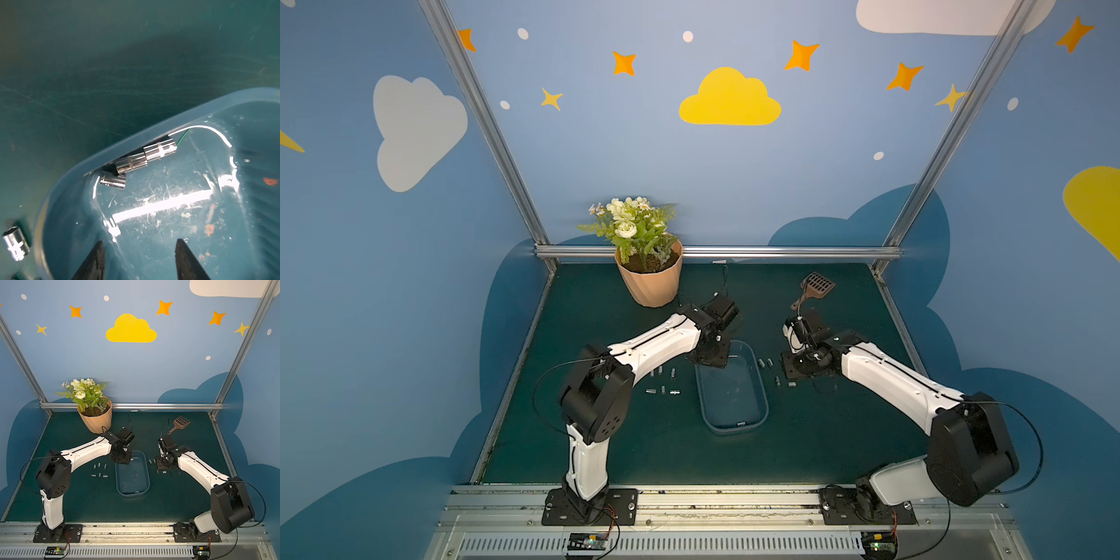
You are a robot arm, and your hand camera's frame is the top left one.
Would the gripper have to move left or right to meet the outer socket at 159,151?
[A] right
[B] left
A
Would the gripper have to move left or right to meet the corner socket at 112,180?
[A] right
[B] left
B
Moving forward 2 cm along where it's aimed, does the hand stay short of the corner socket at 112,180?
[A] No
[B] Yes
B
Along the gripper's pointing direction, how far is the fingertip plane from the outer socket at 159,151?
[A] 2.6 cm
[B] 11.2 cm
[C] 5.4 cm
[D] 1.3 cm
C
